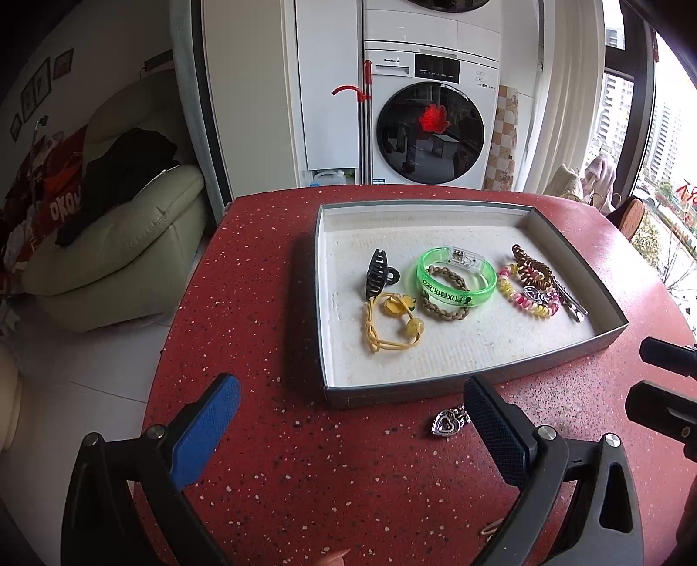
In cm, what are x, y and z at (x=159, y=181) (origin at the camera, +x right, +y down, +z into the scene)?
(-62.8, -38.2, 65.2)

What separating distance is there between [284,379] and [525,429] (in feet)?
0.465

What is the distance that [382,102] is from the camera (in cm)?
86.2

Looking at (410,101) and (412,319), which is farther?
(410,101)

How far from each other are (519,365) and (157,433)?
0.185m

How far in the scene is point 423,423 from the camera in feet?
0.460

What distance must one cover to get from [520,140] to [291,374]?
1.568m

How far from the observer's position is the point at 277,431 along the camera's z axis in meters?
0.140

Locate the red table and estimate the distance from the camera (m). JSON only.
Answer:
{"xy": [270, 278], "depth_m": 0.235}

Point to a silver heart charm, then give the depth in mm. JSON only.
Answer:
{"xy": [444, 423], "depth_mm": 136}

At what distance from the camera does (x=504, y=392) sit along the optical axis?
0.149 metres

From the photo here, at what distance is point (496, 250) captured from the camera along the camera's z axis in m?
0.249

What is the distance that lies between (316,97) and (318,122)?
11.5 cm

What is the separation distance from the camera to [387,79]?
0.789 meters

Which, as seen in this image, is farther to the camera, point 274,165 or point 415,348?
point 274,165

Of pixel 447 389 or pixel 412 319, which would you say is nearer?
pixel 447 389

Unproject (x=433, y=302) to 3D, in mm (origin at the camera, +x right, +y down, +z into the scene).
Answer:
(61, 4, 197)

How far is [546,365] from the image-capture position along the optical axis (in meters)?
0.150

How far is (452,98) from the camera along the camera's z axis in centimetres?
83.0
